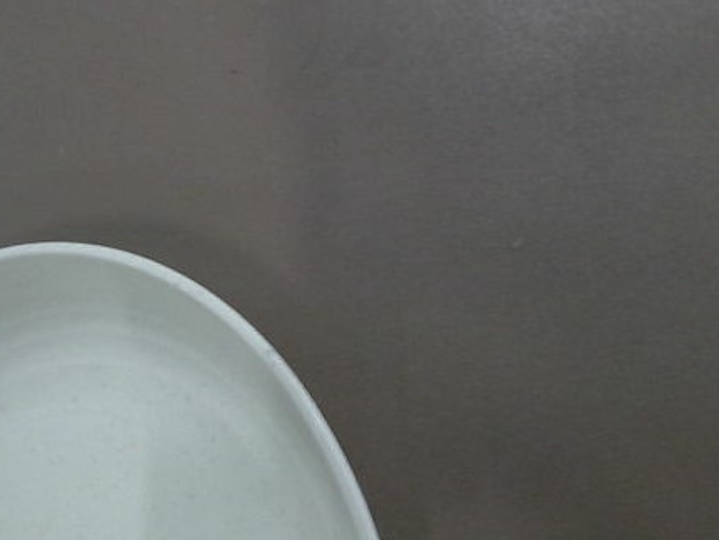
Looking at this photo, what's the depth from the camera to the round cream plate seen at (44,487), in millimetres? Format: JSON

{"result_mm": 206}

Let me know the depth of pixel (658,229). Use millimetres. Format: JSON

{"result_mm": 185}

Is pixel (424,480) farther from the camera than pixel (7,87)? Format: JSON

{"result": false}

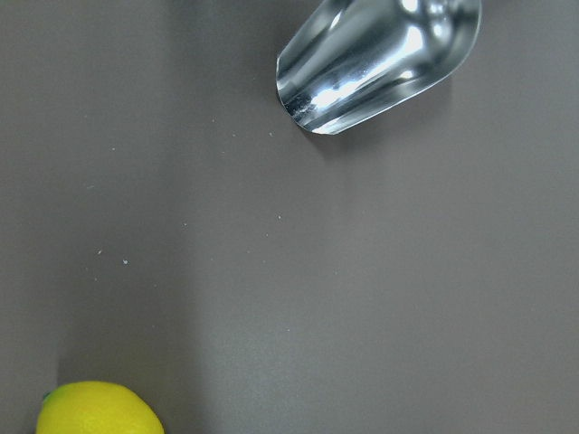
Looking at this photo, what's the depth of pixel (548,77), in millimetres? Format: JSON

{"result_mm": 335}

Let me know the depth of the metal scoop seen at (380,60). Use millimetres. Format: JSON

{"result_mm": 299}

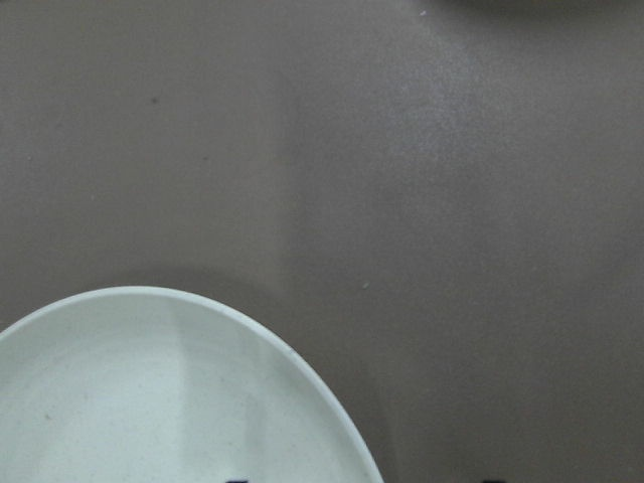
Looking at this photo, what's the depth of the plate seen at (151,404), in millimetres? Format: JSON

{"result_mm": 188}

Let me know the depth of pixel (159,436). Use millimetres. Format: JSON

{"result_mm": 184}

